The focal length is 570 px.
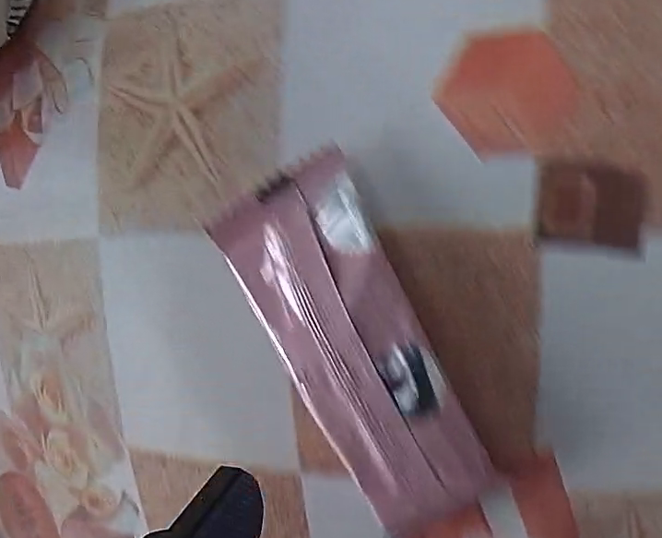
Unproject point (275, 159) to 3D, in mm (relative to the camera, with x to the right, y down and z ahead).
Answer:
(-19, -34, 179)

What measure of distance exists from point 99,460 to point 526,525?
0.599 ft

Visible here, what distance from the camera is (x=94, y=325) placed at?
21.8 cm

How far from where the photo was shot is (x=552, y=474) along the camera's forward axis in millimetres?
162

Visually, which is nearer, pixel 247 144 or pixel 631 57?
pixel 631 57

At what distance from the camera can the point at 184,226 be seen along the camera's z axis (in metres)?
0.195

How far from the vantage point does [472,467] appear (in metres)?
0.157

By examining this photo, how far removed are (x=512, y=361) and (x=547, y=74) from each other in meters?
0.085

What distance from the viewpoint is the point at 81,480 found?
24.0cm

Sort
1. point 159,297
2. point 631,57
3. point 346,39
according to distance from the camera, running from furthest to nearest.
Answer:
point 159,297 > point 346,39 > point 631,57

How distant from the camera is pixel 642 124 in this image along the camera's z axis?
0.138 metres

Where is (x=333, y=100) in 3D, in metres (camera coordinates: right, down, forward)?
(-0.001, -0.051, 0.169)

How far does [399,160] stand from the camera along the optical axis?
0.165 meters

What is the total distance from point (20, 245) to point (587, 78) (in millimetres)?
233

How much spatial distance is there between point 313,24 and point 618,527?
7.54 inches

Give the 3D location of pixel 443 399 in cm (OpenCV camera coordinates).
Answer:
(3.1, 3.7, 15.6)

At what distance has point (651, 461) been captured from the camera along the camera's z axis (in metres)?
0.150

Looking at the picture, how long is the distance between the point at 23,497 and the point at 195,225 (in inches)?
7.76

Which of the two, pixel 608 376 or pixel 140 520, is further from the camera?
pixel 140 520

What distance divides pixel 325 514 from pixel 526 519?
72mm

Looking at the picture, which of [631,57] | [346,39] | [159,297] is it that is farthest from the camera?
[159,297]

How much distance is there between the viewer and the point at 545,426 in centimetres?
16.1

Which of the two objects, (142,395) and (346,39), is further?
(142,395)
